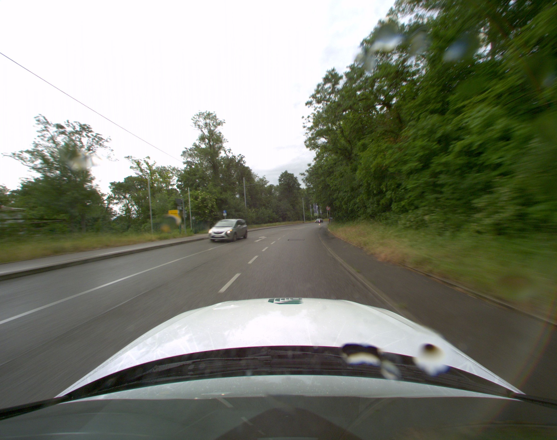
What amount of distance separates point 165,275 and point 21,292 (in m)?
2.69

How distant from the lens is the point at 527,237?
4071mm

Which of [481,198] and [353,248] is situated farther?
[353,248]

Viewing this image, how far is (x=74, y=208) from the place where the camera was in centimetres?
1583

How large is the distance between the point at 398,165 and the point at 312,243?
676 cm

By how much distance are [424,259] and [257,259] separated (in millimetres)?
5374

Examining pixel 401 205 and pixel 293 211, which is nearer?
pixel 401 205

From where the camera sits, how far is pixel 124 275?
19.2 feet

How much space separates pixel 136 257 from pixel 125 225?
5183 cm

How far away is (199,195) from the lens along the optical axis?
29.8m

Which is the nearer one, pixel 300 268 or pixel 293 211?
pixel 300 268

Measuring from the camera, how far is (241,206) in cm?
3782

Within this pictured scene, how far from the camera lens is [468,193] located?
5.93 meters

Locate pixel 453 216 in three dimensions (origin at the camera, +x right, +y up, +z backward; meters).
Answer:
(4.62, 0.06, -5.63)

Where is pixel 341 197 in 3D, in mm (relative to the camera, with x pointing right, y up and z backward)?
(5337, 1846, -18757)

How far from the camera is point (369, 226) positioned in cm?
1142

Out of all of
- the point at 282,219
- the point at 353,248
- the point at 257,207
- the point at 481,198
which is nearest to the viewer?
the point at 481,198

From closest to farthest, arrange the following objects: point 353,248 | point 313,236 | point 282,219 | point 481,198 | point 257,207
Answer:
point 481,198 → point 353,248 → point 313,236 → point 257,207 → point 282,219

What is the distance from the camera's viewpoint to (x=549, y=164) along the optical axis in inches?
139

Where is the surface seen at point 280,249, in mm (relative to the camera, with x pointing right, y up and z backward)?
(-102, -1572, -10824)

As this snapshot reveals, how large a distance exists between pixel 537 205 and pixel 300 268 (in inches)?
204

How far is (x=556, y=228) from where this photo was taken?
3.92 metres

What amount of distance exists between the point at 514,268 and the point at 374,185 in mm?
8755
